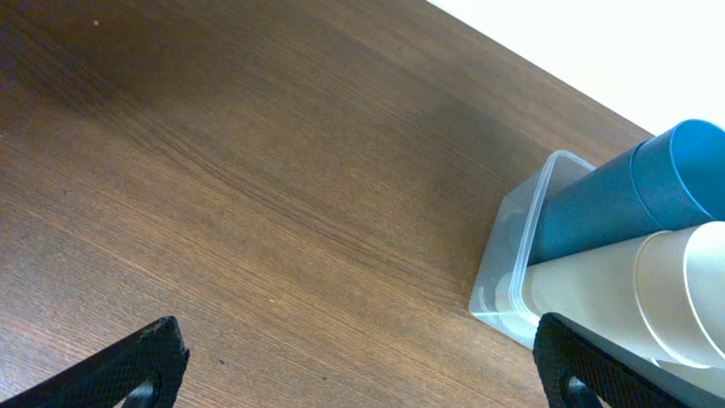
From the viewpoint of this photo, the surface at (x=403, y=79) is 49.0 centimeters away.
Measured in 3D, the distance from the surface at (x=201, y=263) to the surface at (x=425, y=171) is 26.5 centimeters.
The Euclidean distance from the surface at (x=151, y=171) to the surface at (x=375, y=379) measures 29.3 centimeters.
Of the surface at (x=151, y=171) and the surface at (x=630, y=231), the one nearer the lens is the surface at (x=630, y=231).
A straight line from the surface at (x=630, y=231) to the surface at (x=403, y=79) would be 31.7 centimeters long.
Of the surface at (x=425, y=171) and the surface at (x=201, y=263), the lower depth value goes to the surface at (x=201, y=263).
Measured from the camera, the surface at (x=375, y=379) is 34.2 centimeters away.
